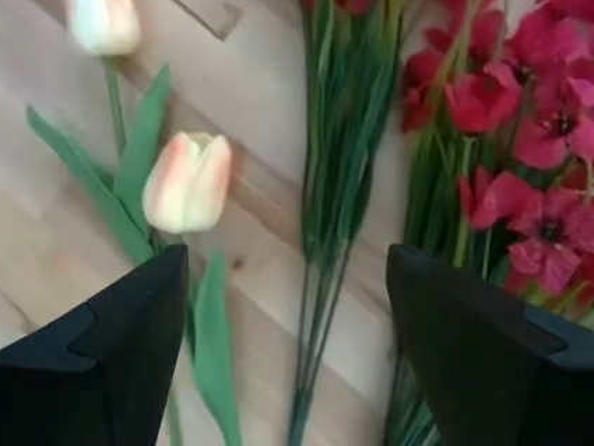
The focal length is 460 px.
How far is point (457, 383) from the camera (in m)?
0.08
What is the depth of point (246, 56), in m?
0.22
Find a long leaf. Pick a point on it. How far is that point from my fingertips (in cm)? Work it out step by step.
Where the fingertips would meet: pixel (300, 266), depth ≈ 10.9 cm
Long leaf: pixel (213, 373), depth ≈ 20.8 cm
Forward = object depth - fingertip depth = 20.8 - 10.9 = 9.9 cm
Right of the fingertips ≈ -3.0 cm
Down from the fingertips ≈ 6.6 cm
Total distance = sqrt(forward^2 + right^2 + down^2) = sqrt(9.9^2 + (-3.0)^2 + 6.6^2) = 12.3 cm
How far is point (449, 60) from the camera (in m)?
0.17
